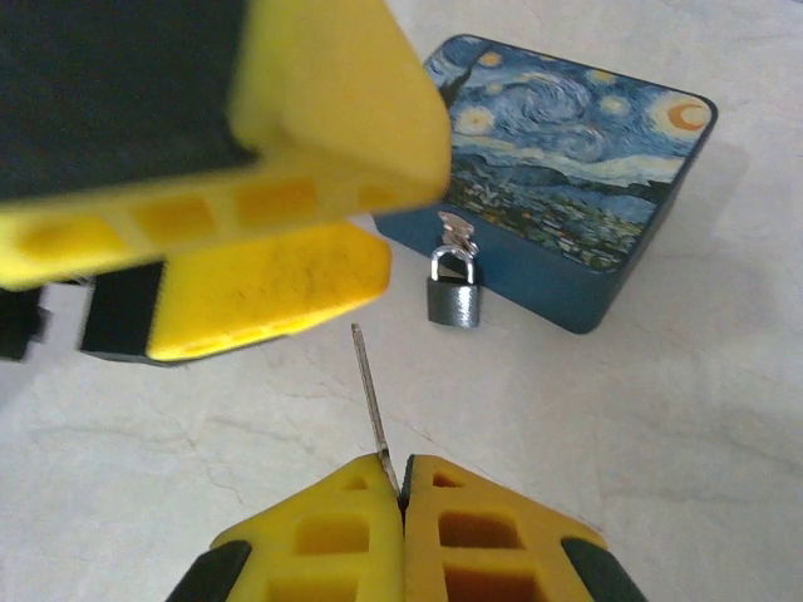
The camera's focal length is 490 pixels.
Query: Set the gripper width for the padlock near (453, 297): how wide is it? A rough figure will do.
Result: 3 cm
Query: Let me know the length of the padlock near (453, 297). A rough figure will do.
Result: 5 cm
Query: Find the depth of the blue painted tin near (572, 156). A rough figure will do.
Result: 26 cm
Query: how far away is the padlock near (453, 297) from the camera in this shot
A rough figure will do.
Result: 29 cm
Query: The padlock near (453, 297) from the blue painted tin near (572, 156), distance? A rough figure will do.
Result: 10 cm
